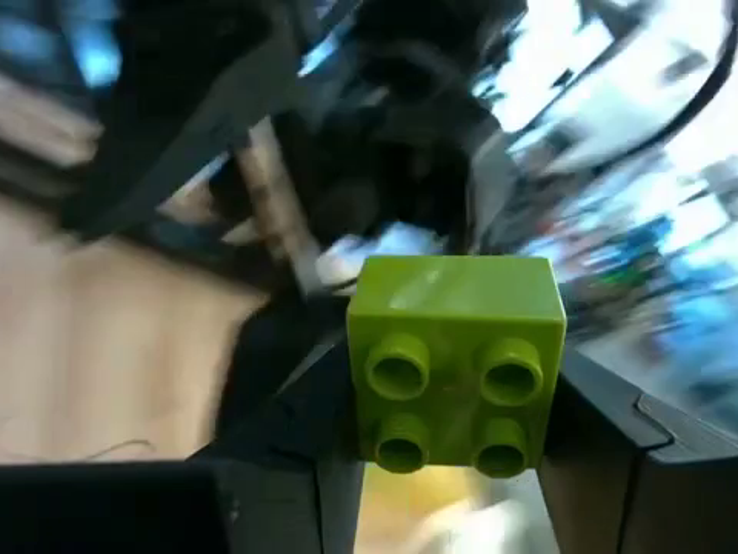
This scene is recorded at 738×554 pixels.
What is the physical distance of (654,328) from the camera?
2.767m

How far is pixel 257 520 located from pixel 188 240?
595 mm

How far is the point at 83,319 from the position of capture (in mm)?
454

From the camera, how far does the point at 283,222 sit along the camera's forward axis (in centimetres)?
19.0

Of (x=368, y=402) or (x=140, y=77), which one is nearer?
(x=368, y=402)

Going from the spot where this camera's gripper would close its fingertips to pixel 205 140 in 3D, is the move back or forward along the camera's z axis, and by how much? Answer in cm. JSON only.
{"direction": "forward", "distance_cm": 2.7}

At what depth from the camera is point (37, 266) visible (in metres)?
0.455

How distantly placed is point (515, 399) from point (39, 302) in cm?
46.4

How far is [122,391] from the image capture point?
43.3 centimetres

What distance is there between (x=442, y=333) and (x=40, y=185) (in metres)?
0.548

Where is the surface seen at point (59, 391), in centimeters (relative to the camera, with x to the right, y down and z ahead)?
(-23.4, 8.7, 39.5)

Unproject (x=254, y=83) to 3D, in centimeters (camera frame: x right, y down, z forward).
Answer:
(-3.2, -5.4, 14.4)

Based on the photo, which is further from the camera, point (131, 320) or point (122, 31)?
point (131, 320)

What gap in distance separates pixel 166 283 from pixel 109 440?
19.9cm

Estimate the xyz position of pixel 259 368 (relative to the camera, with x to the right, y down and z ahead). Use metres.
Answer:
(-0.040, 0.033, 0.186)

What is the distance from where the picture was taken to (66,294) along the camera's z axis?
0.457m

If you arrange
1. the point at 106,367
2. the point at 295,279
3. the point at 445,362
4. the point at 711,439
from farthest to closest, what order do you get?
the point at 106,367 → the point at 295,279 → the point at 445,362 → the point at 711,439

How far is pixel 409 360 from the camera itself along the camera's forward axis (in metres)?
0.076

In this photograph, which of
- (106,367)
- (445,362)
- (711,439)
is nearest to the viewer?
(711,439)

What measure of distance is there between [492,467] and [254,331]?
139 mm

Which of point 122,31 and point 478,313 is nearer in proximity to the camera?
point 478,313

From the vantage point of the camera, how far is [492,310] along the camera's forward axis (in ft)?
0.251

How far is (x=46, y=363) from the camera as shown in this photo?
15.84 inches

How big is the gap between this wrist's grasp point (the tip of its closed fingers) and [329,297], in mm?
112

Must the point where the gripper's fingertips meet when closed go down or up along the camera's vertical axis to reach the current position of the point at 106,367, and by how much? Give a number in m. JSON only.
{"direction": "down", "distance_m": 0.058}

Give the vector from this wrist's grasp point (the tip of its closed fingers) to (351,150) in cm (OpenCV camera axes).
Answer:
(-2.5, -6.5, 7.9)

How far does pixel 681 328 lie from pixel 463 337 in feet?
10.516
